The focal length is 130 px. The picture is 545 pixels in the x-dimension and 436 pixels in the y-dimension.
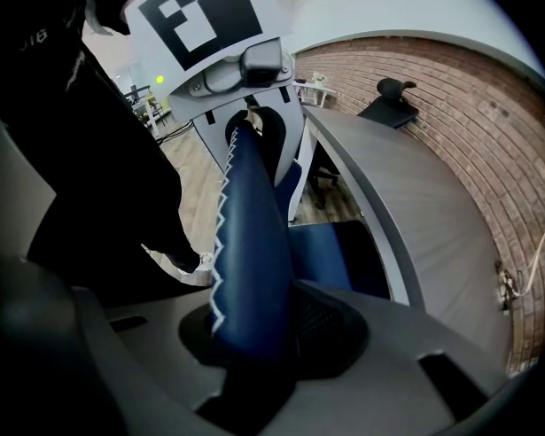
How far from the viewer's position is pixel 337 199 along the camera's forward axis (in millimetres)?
1110

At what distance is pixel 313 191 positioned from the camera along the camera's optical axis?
3.743ft

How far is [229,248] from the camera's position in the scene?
6.2 centimetres

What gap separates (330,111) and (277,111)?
0.461 m

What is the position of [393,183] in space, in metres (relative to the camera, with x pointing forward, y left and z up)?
(0.174, -0.206, 0.057)

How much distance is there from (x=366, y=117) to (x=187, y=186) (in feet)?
5.160

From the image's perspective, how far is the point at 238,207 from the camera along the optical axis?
0.078 metres

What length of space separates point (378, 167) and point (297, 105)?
0.651 ft

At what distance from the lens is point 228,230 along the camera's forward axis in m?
0.067

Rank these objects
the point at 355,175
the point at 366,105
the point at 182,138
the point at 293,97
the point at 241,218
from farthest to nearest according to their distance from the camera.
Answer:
the point at 182,138 > the point at 366,105 > the point at 355,175 > the point at 293,97 > the point at 241,218

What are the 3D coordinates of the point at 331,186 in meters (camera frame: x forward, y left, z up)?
(1.197, -0.572, 0.302)

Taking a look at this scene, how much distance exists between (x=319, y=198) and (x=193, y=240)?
979mm

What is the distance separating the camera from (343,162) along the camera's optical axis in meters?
0.236

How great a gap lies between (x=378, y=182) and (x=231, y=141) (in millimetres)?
215

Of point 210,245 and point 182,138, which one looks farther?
point 182,138

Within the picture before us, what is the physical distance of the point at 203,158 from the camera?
1.369 metres

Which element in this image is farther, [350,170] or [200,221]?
[200,221]

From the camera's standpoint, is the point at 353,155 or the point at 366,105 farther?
the point at 366,105

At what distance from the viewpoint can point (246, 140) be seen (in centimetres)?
11.2

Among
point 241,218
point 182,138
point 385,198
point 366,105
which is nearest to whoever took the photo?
point 241,218

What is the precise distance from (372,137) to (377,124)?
0.869 ft

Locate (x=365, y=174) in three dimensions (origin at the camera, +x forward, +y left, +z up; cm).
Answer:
(17.8, -14.7, 6.9)

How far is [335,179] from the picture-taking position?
46.40 inches
